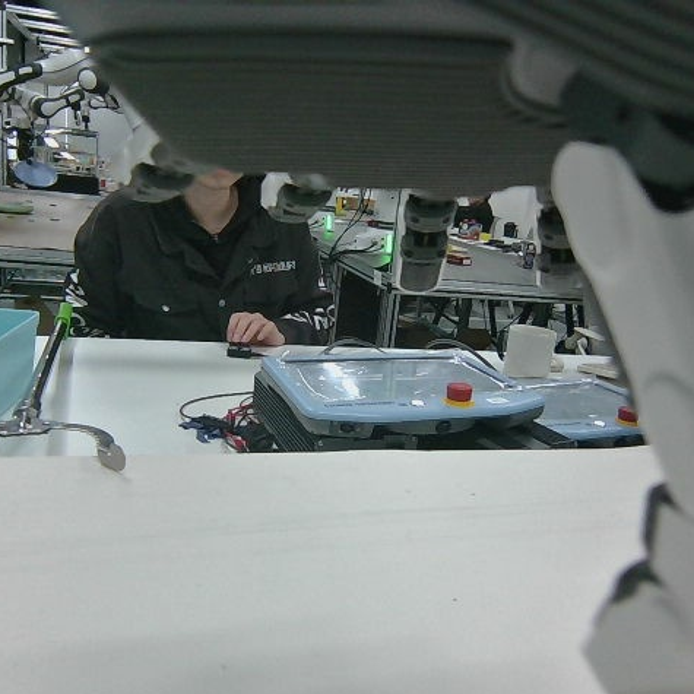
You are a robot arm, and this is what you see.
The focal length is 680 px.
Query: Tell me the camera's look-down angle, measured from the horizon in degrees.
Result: 14
